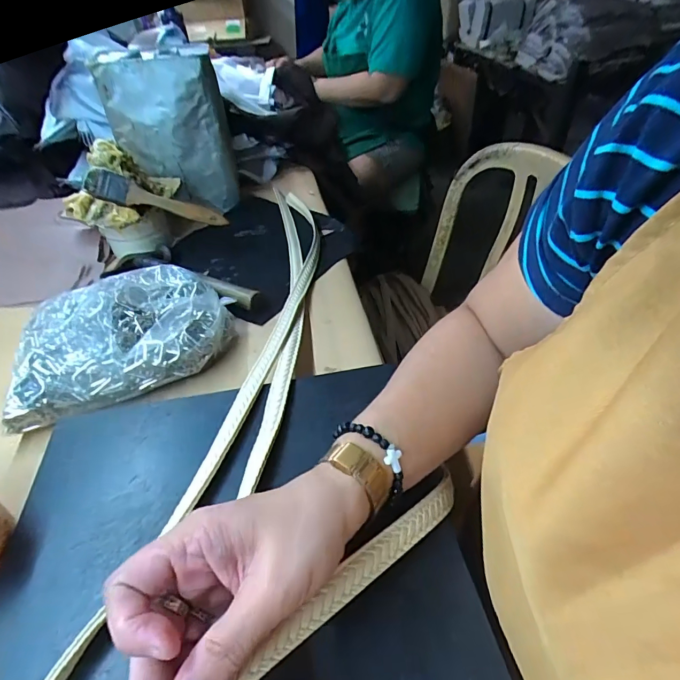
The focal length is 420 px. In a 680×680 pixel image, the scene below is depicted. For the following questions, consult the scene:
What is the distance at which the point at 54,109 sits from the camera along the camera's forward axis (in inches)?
26.93

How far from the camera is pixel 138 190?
53.1cm

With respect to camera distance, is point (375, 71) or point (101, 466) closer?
point (101, 466)

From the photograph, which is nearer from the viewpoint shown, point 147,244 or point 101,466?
point 101,466

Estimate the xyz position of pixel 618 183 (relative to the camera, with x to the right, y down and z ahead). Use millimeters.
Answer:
(118, -66, 178)

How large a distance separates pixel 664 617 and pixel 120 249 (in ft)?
2.161

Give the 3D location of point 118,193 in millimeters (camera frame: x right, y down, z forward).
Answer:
(-276, -183, 523)

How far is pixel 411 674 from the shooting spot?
0.227m

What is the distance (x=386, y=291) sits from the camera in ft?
3.458

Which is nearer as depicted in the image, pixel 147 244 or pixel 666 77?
pixel 666 77

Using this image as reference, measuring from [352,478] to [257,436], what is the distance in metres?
0.129

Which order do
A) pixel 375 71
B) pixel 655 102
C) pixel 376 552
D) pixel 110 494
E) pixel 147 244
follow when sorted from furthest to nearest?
pixel 375 71 → pixel 147 244 → pixel 110 494 → pixel 376 552 → pixel 655 102

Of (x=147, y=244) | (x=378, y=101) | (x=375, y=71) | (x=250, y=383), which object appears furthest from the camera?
(x=378, y=101)

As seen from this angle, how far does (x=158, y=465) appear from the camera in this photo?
32.6 centimetres

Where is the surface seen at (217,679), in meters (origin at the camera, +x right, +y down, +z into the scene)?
(-0.050, 0.139, 0.171)

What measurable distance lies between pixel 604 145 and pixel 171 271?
415 mm

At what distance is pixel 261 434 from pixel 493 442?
184 millimetres

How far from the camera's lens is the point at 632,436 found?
133mm

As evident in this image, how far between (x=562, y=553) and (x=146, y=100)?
664 millimetres

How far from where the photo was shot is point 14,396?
365mm

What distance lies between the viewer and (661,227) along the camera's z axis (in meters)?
0.160

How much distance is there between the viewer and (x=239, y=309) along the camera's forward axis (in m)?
0.482

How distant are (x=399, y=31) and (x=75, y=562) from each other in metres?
1.086
